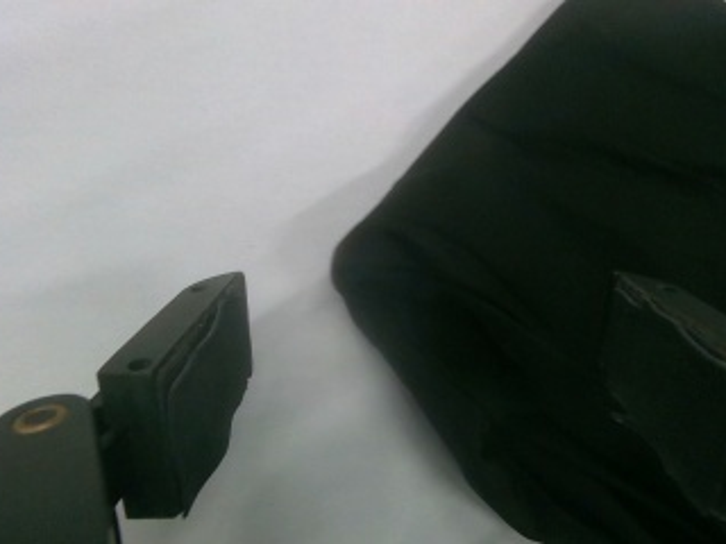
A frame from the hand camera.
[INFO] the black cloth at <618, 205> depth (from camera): 15.9 centimeters
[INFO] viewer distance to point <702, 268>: 16.2 centimeters
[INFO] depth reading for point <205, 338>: 7.7 centimeters
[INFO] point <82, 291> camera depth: 11.7 centimeters
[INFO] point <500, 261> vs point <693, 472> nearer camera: point <693, 472>
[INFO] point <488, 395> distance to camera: 11.5 centimeters
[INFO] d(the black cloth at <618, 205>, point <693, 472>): 10.7 centimeters
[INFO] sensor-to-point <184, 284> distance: 12.2 centimeters
